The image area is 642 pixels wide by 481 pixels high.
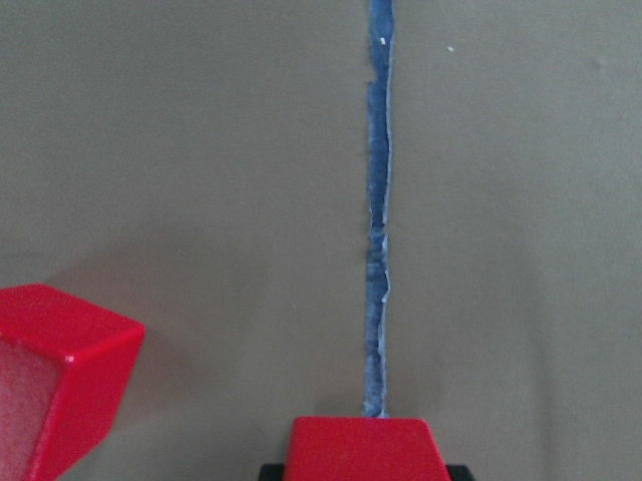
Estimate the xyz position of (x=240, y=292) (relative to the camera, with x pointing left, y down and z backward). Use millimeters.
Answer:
(33, 21, -184)

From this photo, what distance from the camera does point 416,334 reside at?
18.0 cm

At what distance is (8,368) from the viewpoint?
0.135m

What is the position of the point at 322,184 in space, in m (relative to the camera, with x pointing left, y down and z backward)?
(0.000, -0.021, -0.181)

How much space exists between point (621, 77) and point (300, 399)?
0.174m

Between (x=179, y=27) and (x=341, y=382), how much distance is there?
6.07 inches

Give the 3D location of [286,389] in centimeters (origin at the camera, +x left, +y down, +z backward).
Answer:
(1.4, 6.0, -18.3)

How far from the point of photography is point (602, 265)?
17.5 cm

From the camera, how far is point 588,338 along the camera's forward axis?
176mm

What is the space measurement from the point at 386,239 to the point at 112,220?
0.360ft

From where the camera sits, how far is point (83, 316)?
17.0 cm

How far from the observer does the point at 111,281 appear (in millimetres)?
187

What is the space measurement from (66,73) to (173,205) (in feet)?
0.227

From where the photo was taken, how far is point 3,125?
18.9cm

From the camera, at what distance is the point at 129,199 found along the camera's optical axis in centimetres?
18.6

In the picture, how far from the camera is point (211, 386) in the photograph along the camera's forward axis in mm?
185

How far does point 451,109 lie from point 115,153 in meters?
0.134

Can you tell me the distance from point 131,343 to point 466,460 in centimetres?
13.6
